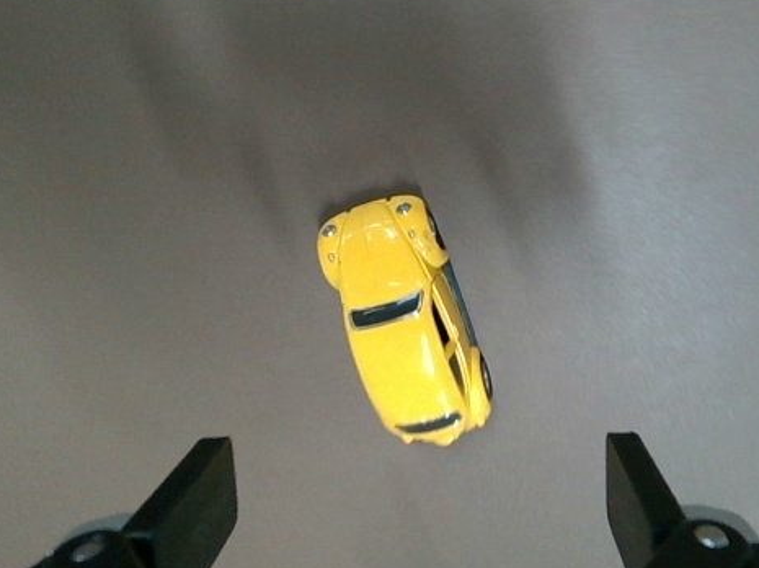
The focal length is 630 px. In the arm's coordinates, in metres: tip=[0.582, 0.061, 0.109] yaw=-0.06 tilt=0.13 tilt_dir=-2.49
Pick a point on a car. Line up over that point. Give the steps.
Car: at (408, 320)
Where the gripper would land: (452, 337)
Offset right in the image ≈ -0.015 m
Offset up in the image ≈ 0.009 m
Image right, in the arm's axes = (cos(yaw), sin(yaw)) = (cos(-0.06), sin(-0.06)) = (0.998, -0.060)
Image up, in the arm's axes = (-sin(yaw), cos(yaw)) = (0.060, 0.998)
Move = offset right × image right + offset up × image up = -0.015 × (0.998, -0.060) + 0.009 × (0.060, 0.998) = (-0.014, 0.010) m
Target = tip + move = (0.582, 0.061) + (-0.014, 0.010) = (0.568, 0.071) m
Distance to move = √((-0.014)² + 0.010²) = 0.017 m
Already lined up (within 0.02 m)? 0.017 < 0.02, so yes
